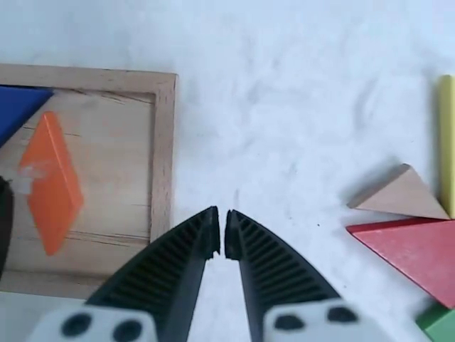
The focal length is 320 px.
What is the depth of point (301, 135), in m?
0.16
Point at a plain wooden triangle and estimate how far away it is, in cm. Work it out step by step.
Pixel: (402, 196)
Edges: (398, 214), (404, 163)
Span in pixels = sqrt((404 - 398)^2 + (214 - 163)^2) = 51 px
Actual span ≈ 2.4 cm
Depth = focal length * actual span / span in pixels = 320 * 2.4 / 51 = 15.1 cm
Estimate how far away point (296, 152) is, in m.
0.16
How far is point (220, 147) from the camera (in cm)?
16.1
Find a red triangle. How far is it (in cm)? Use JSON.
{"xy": [416, 252], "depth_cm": 15.7}
